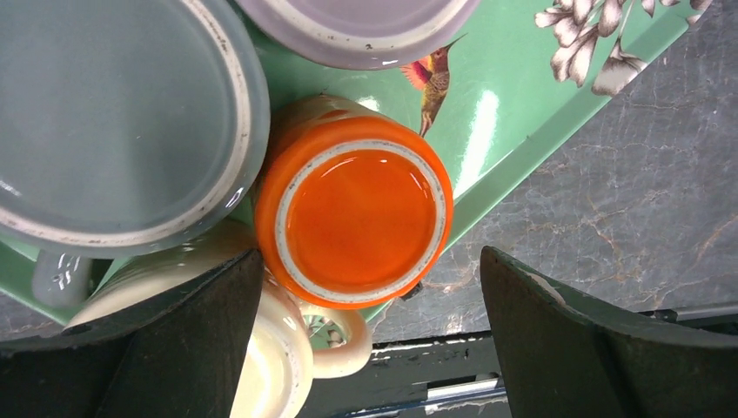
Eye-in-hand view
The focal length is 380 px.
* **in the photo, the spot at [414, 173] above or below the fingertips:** Above
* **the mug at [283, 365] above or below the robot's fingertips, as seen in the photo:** Below
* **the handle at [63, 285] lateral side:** Left
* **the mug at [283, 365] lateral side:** Left
